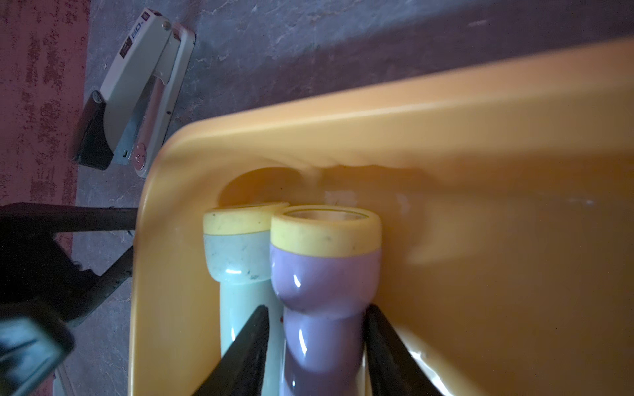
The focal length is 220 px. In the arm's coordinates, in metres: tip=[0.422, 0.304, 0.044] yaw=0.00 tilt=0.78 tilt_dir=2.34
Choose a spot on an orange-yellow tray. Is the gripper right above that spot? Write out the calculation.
Orange-yellow tray: at (511, 279)
Spot straight below the gripper: (314, 320)
Gap right in the image ≈ 0.068 m
Gap up in the image ≈ 0.022 m
Image right, in the arm's axes = (cos(yaw), sin(yaw)) = (cos(0.00), sin(0.00)) = (1.000, 0.000)
Image up, in the arm's axes = (-sin(yaw), cos(yaw)) = (0.000, 1.000)
Move = gap right * image right + gap up * image up = 0.068 * (1.000, 0.000) + 0.022 * (0.000, 1.000) = (0.068, 0.022) m
Target = tip + move = (0.422, 0.304) + (0.068, 0.022) = (0.490, 0.326) m
Length of the move = sqrt(0.068^2 + 0.022^2) = 0.071 m
Lined up (within 0.02 m)? 0.071 >= 0.02, so no
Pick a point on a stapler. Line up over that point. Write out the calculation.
Stapler: at (126, 114)
Spot straight below the gripper: (314, 320)
Gap right in the image ≈ -0.199 m
Gap up in the image ≈ 0.123 m
Image right, in the arm's axes = (cos(yaw), sin(yaw)) = (cos(0.00), sin(0.00)) = (1.000, 0.000)
Image up, in the arm's axes = (-sin(yaw), cos(yaw)) = (0.000, 1.000)
Move = gap right * image right + gap up * image up = -0.199 * (1.000, 0.000) + 0.123 * (0.000, 1.000) = (-0.199, 0.123) m
Target = tip + move = (0.422, 0.304) + (-0.199, 0.123) = (0.223, 0.427) m
Length of the move = sqrt((-0.199)^2 + 0.123^2) = 0.234 m
Lined up already (within 0.02 m)? 0.234 >= 0.02, so no
